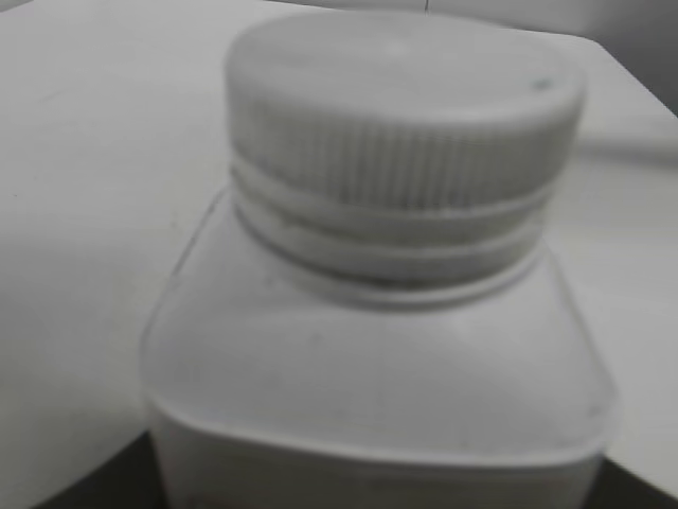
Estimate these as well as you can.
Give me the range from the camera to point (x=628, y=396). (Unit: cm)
Looks like 18.4cm.

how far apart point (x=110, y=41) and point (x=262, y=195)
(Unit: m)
About 0.256m, straight-line.

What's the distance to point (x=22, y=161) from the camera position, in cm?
Somewhere near 27.3cm.

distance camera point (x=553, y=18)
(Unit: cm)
Somewhere near 58.9cm.

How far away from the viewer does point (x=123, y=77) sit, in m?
Looks like 0.375m.

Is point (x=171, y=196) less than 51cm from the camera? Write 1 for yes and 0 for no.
1

